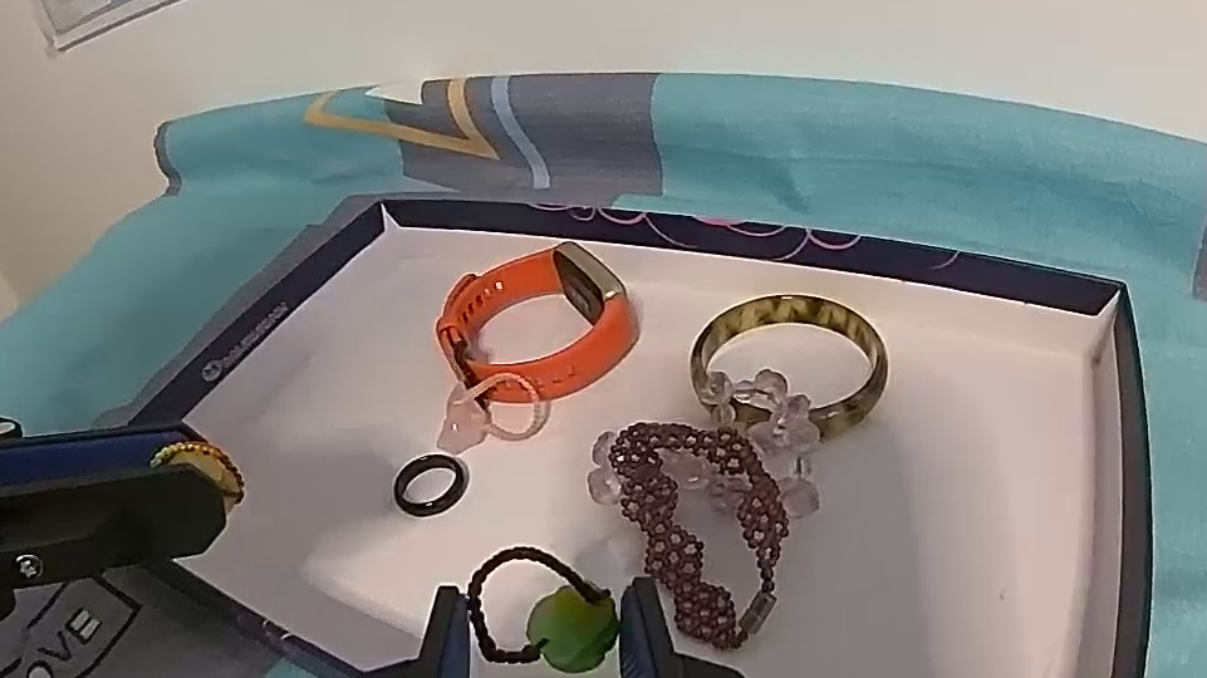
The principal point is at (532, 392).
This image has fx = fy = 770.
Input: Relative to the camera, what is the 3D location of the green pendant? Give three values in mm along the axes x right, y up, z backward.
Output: (5, -34, -121)
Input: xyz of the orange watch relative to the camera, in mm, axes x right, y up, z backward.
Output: (10, 52, -270)
